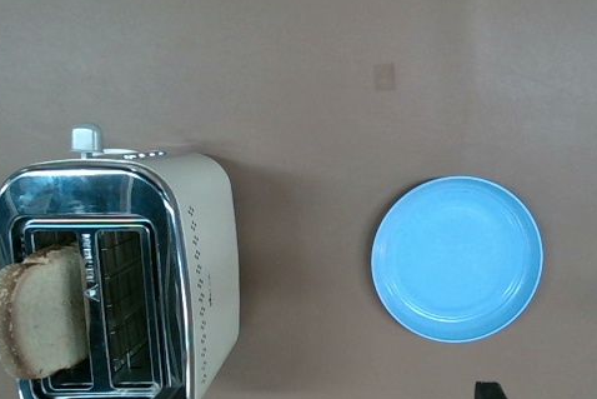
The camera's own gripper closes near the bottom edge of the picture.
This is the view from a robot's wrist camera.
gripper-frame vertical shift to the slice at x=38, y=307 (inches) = 1.3 down
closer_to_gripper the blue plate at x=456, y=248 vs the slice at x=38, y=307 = slice
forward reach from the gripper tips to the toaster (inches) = 9.0
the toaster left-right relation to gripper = left
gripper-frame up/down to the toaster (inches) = 1.4 up
